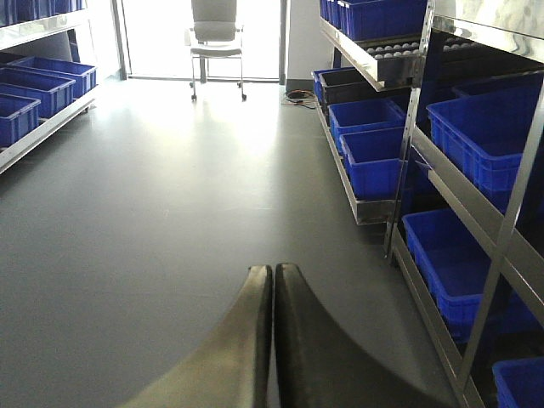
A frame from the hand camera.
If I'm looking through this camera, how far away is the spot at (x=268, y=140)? about 292 cm
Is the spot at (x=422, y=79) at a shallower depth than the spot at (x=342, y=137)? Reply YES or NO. YES
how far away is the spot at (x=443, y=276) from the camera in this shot about 130 cm
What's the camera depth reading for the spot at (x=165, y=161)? about 261 cm
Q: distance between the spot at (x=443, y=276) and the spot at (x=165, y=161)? about 183 cm
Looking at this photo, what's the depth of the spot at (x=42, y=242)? about 182 cm
